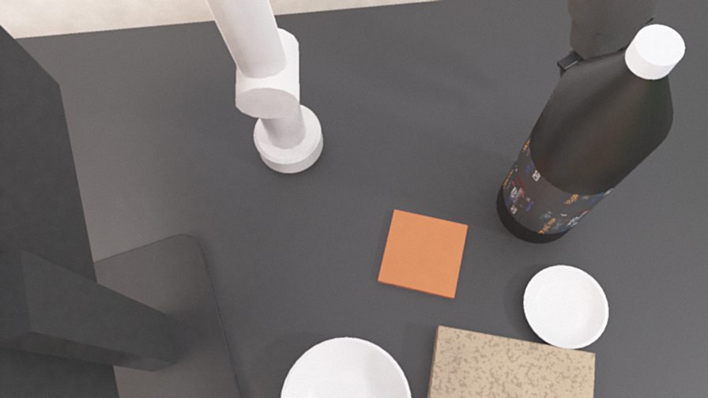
<question>Find the distance between the bowl @ (566, 307) and the camera. Use centimetres.</question>
<answer>61.9 cm</answer>
<question>So how far away from us is the bottle @ (591, 136) in this picture? Use centimetres.</question>
<answer>42.4 cm</answer>
<question>Tell me if the tile @ (423, 254) is nearer to the camera than 140 cm. (Y/N)</question>
<answer>Y</answer>
<question>Distance from camera to the spot at pixel (556, 154): does it exceed 30 cm? (Y/N)</question>
<answer>Y</answer>
<question>Find the distance between the spot at pixel (13, 25) and the camera. Use centimetres.</question>
<answer>88.0 cm</answer>
